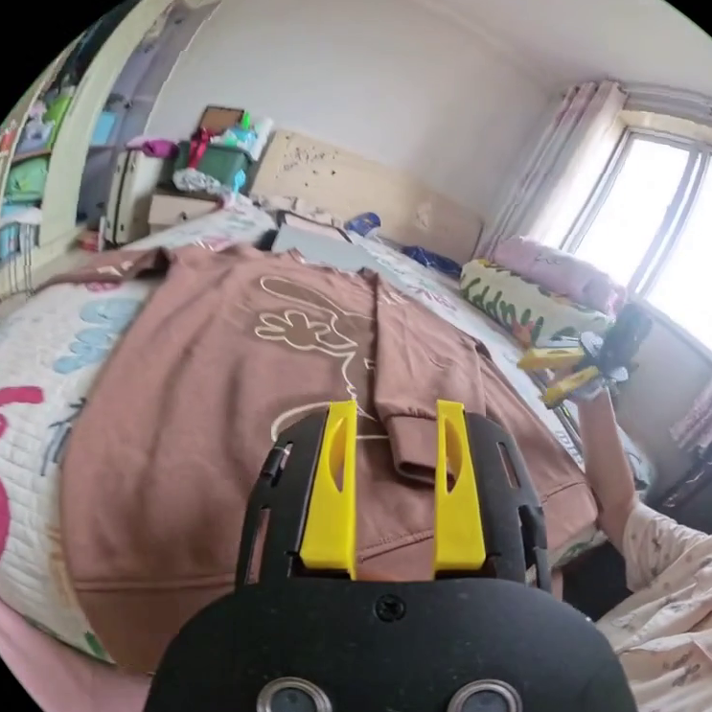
<question>distance camera point (199, 605)
A. 23.5 cm
B. 15.4 cm</question>
<answer>B. 15.4 cm</answer>
<question>How far does the camera sit from point (378, 333)?
A. 72.5 cm
B. 50.1 cm
C. 151.3 cm
D. 104.7 cm</question>
<answer>A. 72.5 cm</answer>
<question>Give me the depth of point (444, 364).
A. 70.1 cm
B. 153.5 cm</question>
<answer>A. 70.1 cm</answer>
